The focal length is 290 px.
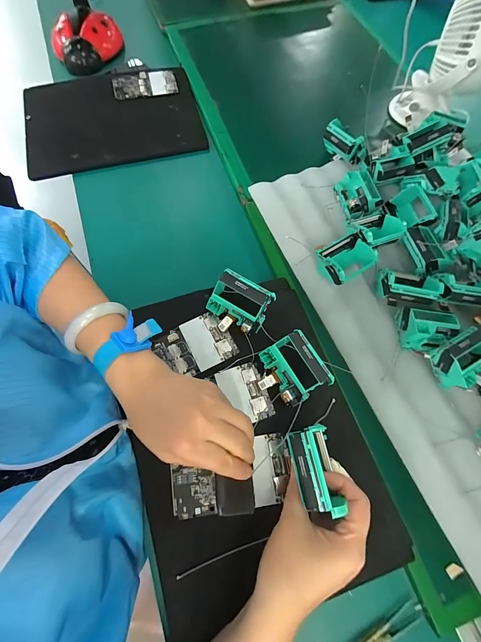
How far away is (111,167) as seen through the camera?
50.9 centimetres

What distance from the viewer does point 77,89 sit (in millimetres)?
521

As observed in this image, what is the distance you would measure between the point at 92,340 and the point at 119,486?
5.62 inches

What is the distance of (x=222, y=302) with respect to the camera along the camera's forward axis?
13.23 inches

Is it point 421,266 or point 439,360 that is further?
point 421,266

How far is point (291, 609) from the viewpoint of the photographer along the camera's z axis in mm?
214

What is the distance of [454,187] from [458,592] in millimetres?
505

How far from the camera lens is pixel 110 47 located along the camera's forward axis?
0.573m

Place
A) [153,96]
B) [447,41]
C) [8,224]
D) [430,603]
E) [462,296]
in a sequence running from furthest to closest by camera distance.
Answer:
[153,96] > [447,41] > [462,296] > [430,603] > [8,224]

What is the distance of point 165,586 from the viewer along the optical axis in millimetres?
278

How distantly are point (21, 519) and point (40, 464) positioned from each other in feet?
0.169

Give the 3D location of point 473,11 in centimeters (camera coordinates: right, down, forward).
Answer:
(31.8, -42.6, 42.3)

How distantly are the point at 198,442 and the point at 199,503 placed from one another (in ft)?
0.373

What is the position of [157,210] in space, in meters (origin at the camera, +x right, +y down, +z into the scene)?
(-0.182, -0.235, 0.606)

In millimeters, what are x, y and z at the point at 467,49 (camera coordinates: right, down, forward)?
(325, -392, 442)

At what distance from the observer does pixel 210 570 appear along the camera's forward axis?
0.284m

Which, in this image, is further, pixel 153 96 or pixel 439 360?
pixel 153 96

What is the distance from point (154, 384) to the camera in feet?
0.823

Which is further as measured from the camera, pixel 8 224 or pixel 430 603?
pixel 430 603

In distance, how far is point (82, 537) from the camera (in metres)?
0.216

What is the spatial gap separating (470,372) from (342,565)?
0.265 metres

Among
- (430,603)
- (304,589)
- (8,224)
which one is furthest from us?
(430,603)

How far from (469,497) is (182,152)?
0.663 metres
